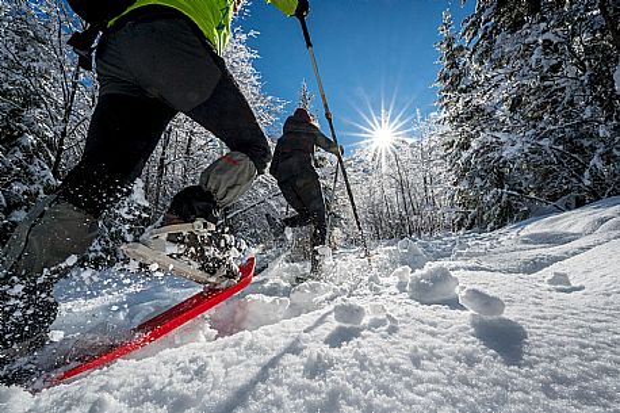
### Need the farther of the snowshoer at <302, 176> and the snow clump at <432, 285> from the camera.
the snowshoer

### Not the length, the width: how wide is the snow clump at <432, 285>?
roughly 0.16m

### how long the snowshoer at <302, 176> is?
roughly 1.50m

